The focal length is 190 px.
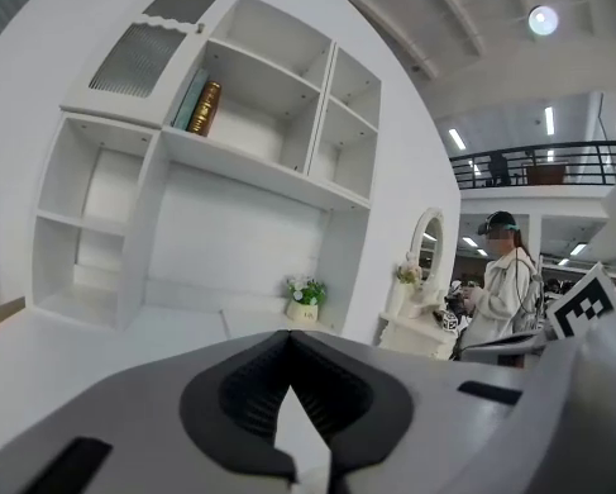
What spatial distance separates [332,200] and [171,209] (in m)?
0.565

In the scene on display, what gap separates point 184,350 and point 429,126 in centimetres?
215.6

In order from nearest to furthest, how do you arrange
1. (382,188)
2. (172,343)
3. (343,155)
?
(172,343)
(343,155)
(382,188)

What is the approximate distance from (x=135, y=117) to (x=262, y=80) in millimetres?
407

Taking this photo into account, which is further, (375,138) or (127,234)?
(375,138)

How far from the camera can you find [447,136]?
3822 mm

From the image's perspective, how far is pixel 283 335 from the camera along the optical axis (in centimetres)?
10.1

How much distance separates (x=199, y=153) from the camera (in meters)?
0.437

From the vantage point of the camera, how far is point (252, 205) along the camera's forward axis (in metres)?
0.688

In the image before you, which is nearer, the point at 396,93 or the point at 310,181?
the point at 310,181

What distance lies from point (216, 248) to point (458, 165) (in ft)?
15.538

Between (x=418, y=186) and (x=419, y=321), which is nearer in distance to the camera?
(x=419, y=321)

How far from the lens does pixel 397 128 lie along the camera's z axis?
1.108 meters

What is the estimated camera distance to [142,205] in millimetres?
348

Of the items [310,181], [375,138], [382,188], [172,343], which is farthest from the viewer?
[382,188]

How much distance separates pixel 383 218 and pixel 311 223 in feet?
1.638

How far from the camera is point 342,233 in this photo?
78.3 centimetres

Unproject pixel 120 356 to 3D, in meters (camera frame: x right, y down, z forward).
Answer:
(-0.373, 0.233, 0.254)

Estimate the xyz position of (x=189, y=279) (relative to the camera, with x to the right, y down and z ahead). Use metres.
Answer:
(-0.416, 0.118, 0.597)

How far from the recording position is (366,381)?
0.063 metres

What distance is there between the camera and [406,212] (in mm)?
1228

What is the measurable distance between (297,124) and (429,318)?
1.379 meters

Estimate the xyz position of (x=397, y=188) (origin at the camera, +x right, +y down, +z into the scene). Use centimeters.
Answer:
(57.4, -36.6, 114.3)
